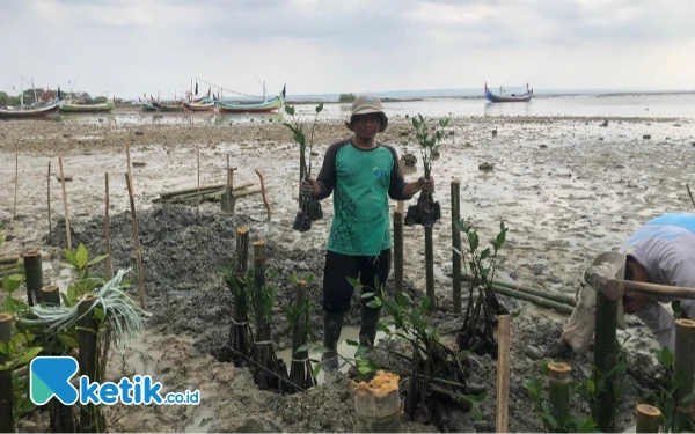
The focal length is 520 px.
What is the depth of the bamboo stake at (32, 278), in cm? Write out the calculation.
Edges: (30, 251), (34, 304)
Actual span: about 30.3 cm
Span in the image = sqrt((34 - 30)^2 + (304 - 251)^2) = 53 px
Depth = focal length * actual span / span in the image = 520 * 30.3 / 53 = 297.3 cm
